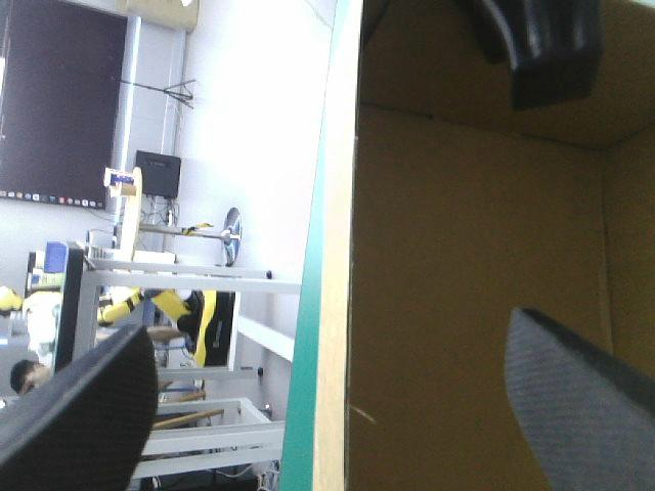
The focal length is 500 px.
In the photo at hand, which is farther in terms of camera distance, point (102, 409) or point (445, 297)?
point (445, 297)

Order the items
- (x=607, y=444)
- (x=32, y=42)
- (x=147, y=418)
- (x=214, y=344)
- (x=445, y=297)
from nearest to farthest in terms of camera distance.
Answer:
(x=607, y=444)
(x=147, y=418)
(x=445, y=297)
(x=214, y=344)
(x=32, y=42)

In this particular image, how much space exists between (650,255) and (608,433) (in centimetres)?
25.1

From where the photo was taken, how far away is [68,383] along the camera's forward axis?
8.9cm

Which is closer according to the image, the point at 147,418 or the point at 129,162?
the point at 147,418

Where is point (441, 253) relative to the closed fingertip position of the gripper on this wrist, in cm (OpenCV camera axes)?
(6.8, -1.2, 17.8)

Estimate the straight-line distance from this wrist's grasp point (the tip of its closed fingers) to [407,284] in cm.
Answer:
17.5

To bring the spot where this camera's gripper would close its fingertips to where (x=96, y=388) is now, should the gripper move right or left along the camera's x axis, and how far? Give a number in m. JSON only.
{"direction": "left", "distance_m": 0.043}

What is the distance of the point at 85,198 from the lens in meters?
4.08

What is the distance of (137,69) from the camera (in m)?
4.39

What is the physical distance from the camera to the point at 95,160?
413.7cm

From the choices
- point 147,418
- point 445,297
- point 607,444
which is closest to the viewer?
point 607,444

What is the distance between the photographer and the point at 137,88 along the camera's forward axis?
14.394ft

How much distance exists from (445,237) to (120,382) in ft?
0.76

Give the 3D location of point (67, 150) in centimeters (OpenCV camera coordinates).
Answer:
(-203.0, -55.1, 404.7)

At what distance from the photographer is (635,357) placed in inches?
11.38

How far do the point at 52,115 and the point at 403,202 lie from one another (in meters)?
4.39

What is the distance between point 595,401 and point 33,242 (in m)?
4.44

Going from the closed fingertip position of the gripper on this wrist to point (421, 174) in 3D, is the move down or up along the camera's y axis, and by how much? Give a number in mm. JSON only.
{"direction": "up", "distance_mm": 59}

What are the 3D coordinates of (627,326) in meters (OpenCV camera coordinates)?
(0.176, 0.062, 0.295)

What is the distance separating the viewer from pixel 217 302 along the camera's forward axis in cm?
256.2

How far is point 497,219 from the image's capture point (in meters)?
0.31

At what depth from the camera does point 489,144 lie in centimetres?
31.8

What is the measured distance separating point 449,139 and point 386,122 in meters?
0.04

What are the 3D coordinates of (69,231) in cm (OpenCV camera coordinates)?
(-200.3, 9.0, 402.2)

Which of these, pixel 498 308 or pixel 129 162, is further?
pixel 129 162

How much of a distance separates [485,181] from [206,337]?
2.40m
